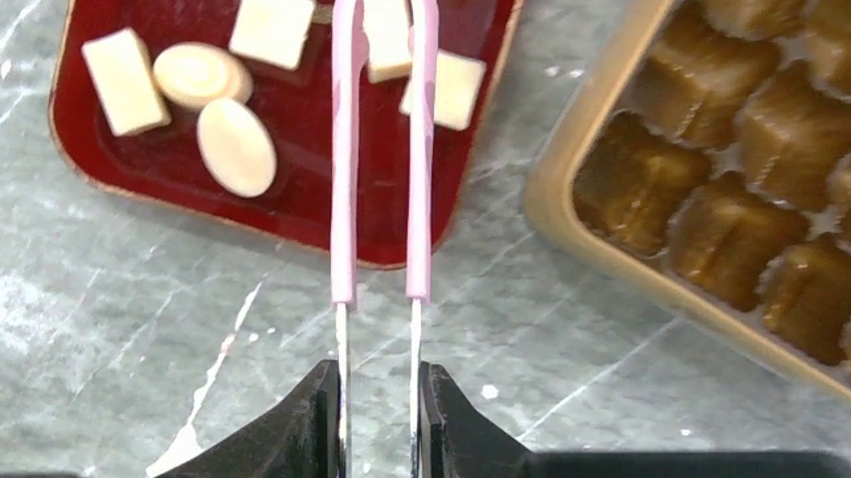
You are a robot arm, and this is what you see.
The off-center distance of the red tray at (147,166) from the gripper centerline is 105 millimetres left.
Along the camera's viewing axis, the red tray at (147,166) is 246 millimetres out.
